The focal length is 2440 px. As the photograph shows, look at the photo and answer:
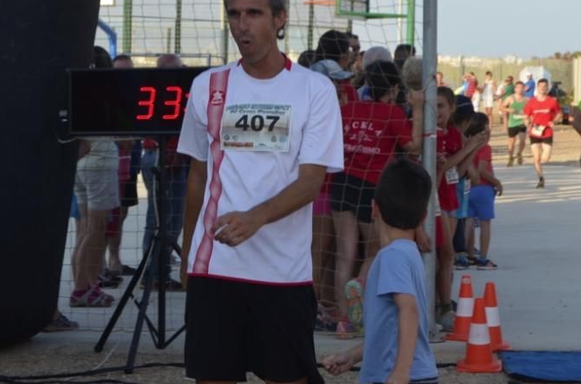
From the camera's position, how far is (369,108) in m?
15.0

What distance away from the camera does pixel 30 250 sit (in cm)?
1416

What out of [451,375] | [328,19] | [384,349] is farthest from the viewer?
[328,19]

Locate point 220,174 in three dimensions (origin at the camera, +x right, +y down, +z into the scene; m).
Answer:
(-0.23, -0.06, 8.06)

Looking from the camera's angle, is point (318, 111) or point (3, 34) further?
point (3, 34)

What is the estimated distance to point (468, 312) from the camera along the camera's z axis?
14.7 metres

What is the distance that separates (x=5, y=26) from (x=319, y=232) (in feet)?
9.03

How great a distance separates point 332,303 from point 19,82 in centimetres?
305

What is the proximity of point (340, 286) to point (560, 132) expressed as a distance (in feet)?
194

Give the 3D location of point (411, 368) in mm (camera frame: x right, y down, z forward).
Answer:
(387, 566, 7803)

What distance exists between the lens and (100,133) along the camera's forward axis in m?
13.9

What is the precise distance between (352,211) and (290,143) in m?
7.35

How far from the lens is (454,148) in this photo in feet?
57.3

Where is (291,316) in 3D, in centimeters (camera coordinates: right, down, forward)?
(0, 41, 804)

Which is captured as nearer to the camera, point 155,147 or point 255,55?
point 255,55

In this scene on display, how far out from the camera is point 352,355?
26.1 feet

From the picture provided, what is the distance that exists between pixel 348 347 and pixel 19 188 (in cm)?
224

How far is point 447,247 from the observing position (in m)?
15.7

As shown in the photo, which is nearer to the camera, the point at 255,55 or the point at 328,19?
the point at 255,55

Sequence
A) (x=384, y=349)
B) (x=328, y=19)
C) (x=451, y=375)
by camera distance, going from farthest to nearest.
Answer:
(x=328, y=19) → (x=451, y=375) → (x=384, y=349)

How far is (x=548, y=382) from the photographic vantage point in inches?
503

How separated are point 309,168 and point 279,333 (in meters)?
0.56

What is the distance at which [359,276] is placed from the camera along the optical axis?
1544cm
